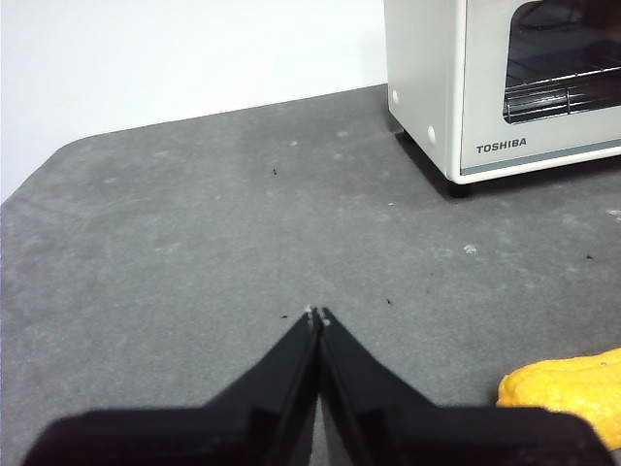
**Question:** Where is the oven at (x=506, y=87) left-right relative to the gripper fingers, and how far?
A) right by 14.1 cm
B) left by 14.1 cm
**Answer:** A

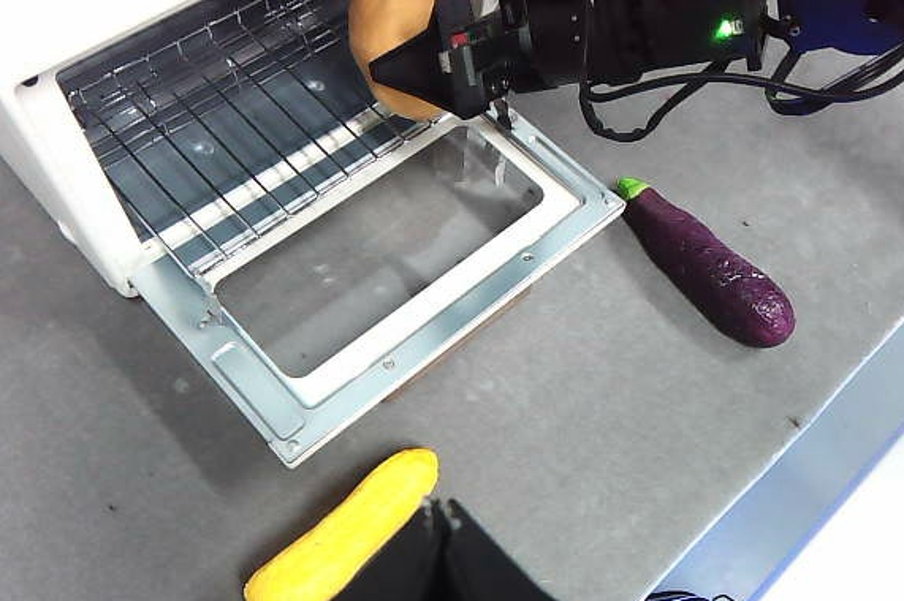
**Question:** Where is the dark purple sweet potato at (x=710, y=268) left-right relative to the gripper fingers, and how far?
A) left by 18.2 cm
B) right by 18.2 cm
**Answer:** B

